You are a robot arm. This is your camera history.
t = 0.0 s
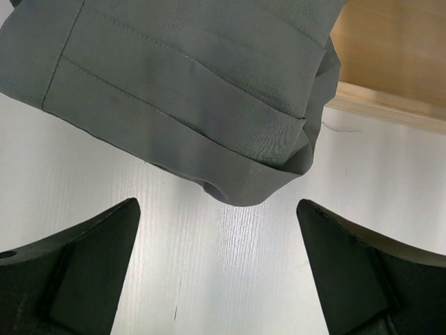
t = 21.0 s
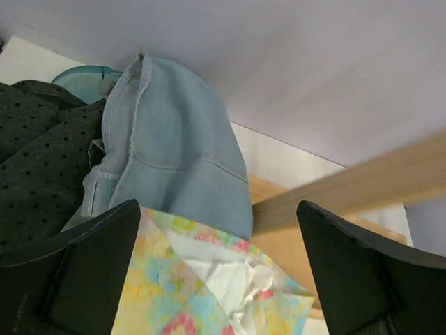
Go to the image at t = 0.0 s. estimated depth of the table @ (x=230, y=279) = 0.335 meters.
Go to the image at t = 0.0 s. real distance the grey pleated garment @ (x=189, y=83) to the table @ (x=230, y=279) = 0.248 meters.
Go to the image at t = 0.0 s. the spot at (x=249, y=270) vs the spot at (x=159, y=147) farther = The spot at (x=249, y=270).
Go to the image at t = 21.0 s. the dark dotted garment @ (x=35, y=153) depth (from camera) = 0.294 meters.
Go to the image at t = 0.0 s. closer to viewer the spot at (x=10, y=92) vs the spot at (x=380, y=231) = The spot at (x=10, y=92).
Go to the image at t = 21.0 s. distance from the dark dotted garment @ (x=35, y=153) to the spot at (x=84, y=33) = 0.250 meters.
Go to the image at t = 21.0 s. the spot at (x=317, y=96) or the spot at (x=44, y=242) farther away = The spot at (x=317, y=96).
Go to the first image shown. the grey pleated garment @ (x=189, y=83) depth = 0.185 meters.
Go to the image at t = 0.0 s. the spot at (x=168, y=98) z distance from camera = 0.186 meters.
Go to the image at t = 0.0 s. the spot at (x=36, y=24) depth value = 0.189 meters.
